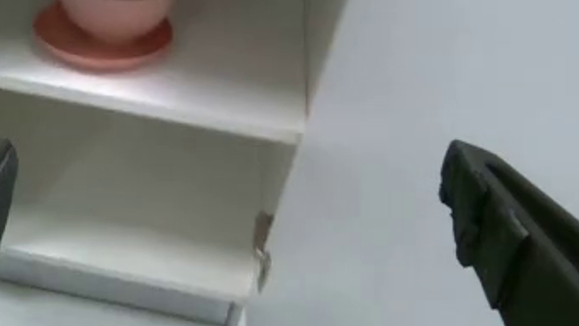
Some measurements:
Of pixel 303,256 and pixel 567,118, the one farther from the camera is pixel 303,256.
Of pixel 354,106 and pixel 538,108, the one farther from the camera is pixel 354,106.
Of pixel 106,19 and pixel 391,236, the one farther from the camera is pixel 106,19.
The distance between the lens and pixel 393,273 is 36 cm.
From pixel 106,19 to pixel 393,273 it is 41 cm.
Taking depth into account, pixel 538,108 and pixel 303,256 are 32 cm apart.
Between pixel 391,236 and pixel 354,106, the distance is 12 cm.
